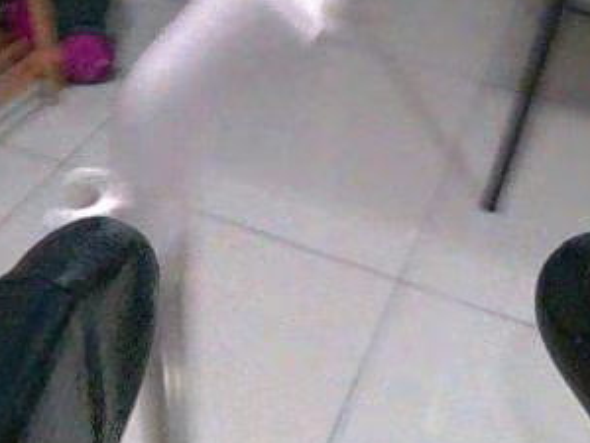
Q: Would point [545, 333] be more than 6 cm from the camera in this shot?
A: Yes
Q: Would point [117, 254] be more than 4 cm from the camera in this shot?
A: Yes
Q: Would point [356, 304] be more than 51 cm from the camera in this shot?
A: Yes
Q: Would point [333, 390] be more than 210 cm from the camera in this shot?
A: No
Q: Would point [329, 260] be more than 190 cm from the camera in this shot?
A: No
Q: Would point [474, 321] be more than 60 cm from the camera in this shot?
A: Yes
